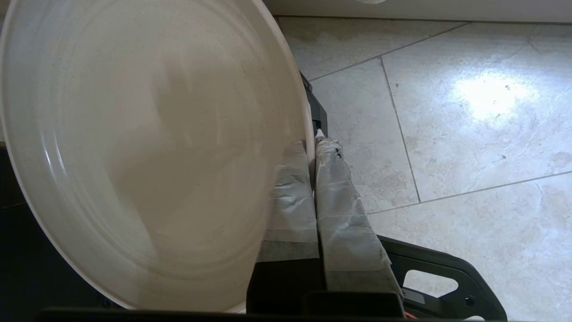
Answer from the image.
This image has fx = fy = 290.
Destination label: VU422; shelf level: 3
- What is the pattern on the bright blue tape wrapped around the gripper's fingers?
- The wrapping is grey, not blue.
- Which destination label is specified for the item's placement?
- The specified destination label is VU422.
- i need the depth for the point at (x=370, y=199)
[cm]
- From where the picture was taken, the point at (x=370, y=199) is about 65.5 cm away.
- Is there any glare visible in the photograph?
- Yes, a bright patch of reflected light appears towards the upper right of the image.
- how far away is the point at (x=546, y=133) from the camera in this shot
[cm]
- The z-distance from the camera to the point at (x=546, y=133) is 54.4 cm.
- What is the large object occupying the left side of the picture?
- It is a round, cream-coloured dish resembling a plate or shallow bowl.
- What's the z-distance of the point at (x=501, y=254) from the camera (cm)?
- The point at (x=501, y=254) appears at a camera distance of 60.8 cm.
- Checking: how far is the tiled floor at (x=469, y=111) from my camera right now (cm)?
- The distance from the camera to the tiled floor at (x=469, y=111) is 56.9 cm.
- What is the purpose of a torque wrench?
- A torque wrench is used to tighten a fastener to a specified torque.
